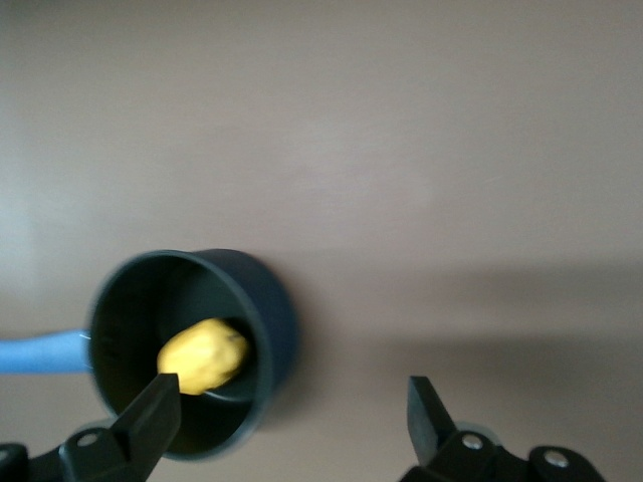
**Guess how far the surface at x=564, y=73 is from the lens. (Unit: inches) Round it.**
Approximately 11 inches.

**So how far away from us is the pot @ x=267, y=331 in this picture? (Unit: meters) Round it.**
I'd estimate 0.29 meters.

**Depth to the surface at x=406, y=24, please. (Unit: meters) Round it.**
I'd say 0.32 meters.

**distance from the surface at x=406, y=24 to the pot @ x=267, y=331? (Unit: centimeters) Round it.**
Estimated: 27 centimeters.

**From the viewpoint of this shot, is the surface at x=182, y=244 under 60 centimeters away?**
yep

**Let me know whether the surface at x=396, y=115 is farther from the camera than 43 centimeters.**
nope

